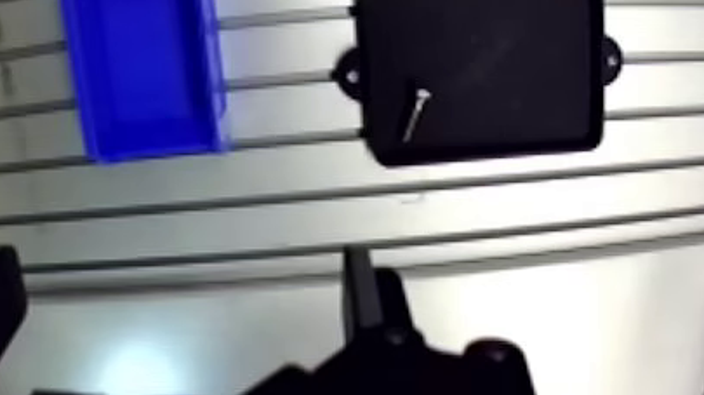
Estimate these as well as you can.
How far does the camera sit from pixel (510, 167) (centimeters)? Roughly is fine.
57 cm.
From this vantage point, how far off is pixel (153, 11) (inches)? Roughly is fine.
20 in.
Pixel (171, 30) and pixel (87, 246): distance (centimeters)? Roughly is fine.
21 cm.
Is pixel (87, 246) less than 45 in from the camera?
Yes.
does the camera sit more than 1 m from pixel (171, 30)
No.
